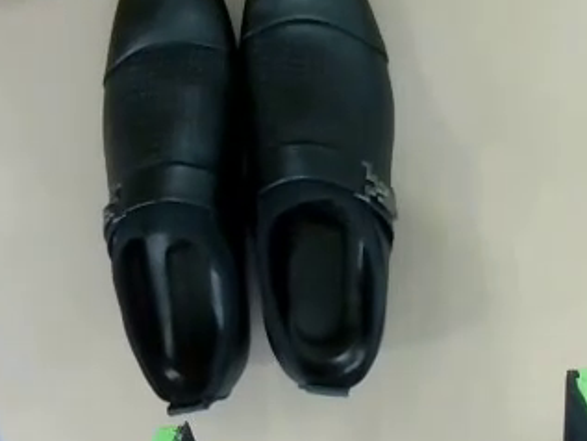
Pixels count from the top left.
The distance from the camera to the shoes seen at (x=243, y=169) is 0.37 m.
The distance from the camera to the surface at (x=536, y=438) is 0.45 m.
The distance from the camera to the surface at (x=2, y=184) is 0.43 m.
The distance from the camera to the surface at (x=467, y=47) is 0.40 m.
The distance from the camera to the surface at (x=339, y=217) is 0.35 m.
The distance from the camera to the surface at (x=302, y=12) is 0.37 m.
